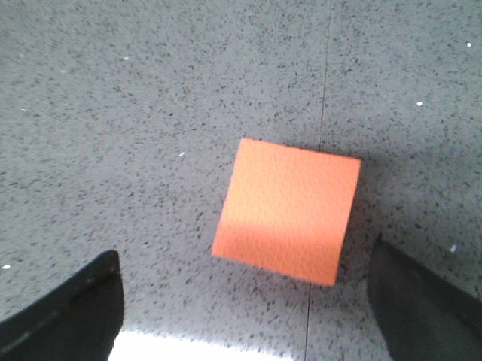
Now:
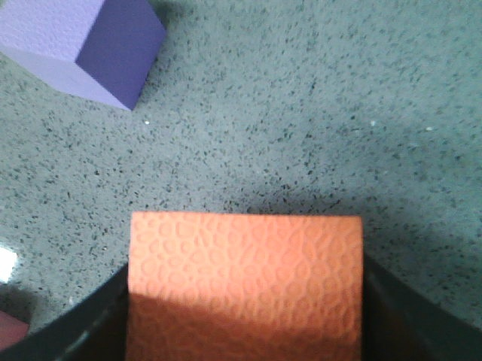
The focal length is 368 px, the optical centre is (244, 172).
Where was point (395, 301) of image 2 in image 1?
on the gripper
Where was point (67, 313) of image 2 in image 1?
on the gripper
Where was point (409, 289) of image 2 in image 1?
on the gripper
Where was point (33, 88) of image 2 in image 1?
out of view
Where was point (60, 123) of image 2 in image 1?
out of view
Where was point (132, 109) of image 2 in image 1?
out of view
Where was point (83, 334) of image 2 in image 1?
on the gripper
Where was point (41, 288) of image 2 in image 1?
out of view
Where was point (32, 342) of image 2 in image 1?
on the gripper
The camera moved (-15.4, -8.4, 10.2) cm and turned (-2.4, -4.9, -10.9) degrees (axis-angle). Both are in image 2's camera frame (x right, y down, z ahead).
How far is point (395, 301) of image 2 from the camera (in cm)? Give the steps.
Match in image 1: it moves with the camera, so can't triangulate
Depth by eye ≈ 7.7 cm
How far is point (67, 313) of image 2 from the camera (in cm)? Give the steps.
Match in image 1: it moves with the camera, so can't triangulate
Depth by eye ≈ 7.8 cm
